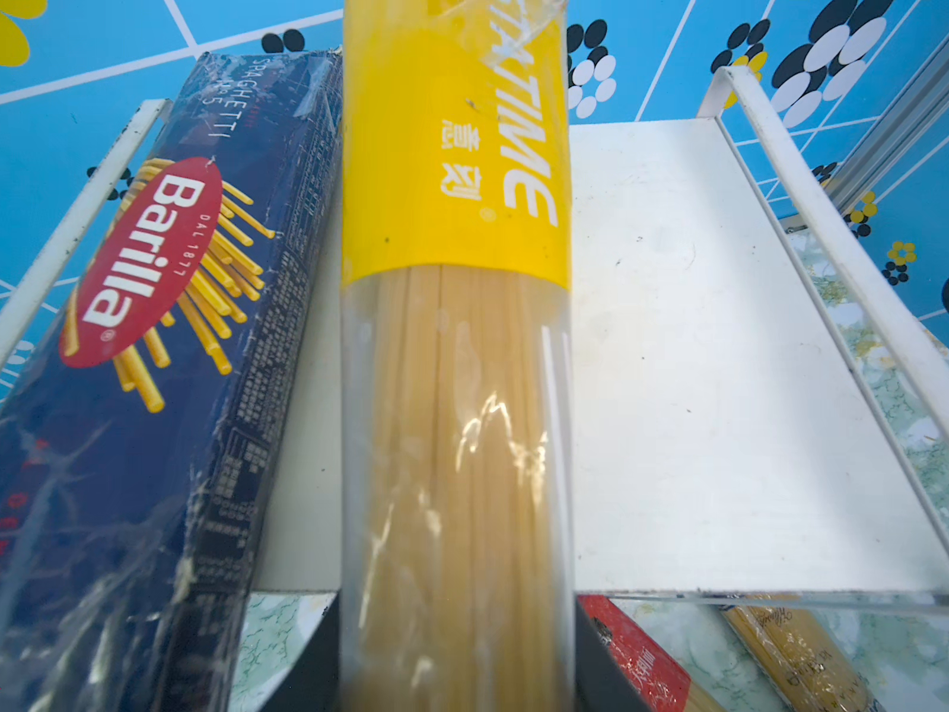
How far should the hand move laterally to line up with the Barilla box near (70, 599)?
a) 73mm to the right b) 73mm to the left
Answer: b) 73mm to the left
